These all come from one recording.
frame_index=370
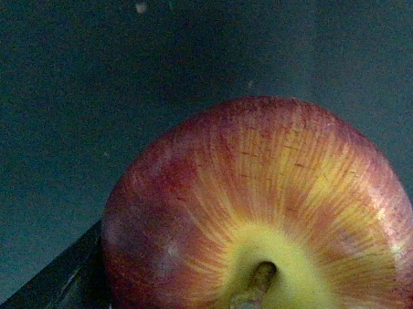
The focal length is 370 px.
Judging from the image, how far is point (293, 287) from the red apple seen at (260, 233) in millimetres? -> 13 mm
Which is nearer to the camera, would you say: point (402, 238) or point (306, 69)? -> Point (402, 238)
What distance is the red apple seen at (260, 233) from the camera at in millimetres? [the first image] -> 69 mm
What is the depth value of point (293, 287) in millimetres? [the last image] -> 70 mm
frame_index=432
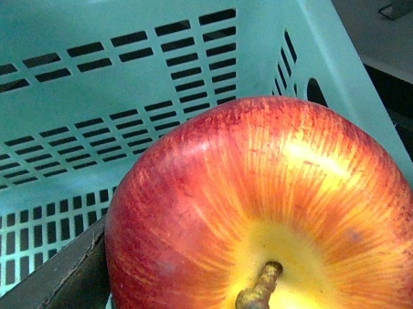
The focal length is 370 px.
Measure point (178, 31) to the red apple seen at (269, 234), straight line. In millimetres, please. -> 204 mm
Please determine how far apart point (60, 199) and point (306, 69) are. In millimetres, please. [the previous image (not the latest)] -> 216 mm
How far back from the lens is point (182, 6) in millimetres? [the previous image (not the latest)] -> 298 mm
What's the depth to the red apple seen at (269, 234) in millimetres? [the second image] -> 71 mm
